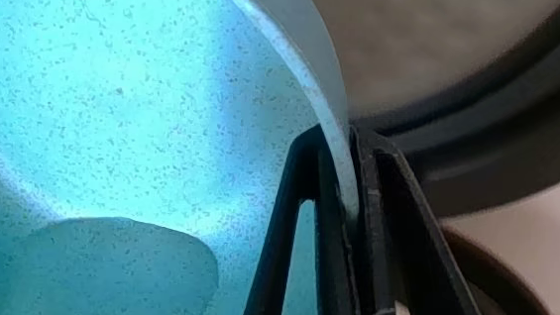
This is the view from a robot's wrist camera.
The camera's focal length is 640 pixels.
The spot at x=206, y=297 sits 18.0 cm from the camera.
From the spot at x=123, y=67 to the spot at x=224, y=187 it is 4.3 cm.
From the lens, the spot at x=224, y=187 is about 18.3 cm away.
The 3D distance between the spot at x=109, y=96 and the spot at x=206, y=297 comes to 6.2 cm.
